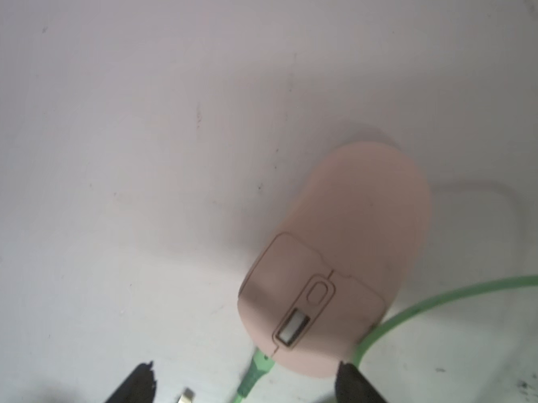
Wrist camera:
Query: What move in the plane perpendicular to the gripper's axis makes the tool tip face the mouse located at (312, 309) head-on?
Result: 0.027 metres right; 0.010 metres up
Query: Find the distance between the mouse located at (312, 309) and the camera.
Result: 0.109 metres
